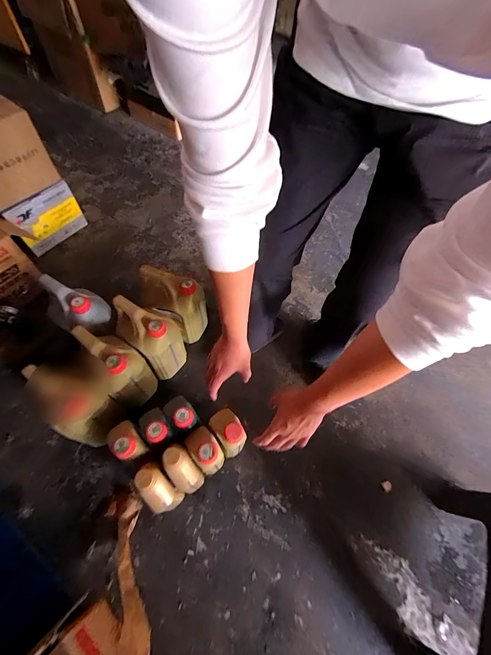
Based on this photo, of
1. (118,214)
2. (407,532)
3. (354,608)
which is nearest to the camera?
(354,608)

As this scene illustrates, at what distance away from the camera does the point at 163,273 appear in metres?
0.794

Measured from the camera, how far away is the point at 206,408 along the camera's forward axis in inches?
36.80

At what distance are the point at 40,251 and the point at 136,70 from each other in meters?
0.991

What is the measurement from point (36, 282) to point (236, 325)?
0.894 meters

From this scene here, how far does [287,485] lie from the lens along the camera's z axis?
805mm

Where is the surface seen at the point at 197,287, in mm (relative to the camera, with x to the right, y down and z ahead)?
(-141, -118, 836)

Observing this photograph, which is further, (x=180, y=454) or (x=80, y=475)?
(x=80, y=475)

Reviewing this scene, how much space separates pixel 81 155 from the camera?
1484mm

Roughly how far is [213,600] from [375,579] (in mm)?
409

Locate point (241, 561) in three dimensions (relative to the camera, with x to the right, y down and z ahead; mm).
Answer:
(-10, 594, 719)

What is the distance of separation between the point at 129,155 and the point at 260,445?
164.7cm

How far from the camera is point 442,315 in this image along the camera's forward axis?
0.250m

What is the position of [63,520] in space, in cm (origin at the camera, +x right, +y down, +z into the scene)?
(-46.7, 49.3, 72.5)

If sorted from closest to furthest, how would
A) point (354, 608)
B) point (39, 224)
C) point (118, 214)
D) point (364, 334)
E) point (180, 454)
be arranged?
point (364, 334) → point (180, 454) → point (354, 608) → point (39, 224) → point (118, 214)

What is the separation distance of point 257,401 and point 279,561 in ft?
1.401

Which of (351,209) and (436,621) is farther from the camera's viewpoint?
(351,209)

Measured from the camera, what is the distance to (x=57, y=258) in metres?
1.142

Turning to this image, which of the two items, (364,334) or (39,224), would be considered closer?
(364,334)

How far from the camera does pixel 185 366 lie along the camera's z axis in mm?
960

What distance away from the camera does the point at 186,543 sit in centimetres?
72.6

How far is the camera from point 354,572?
72.2cm

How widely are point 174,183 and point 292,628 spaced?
1.699m
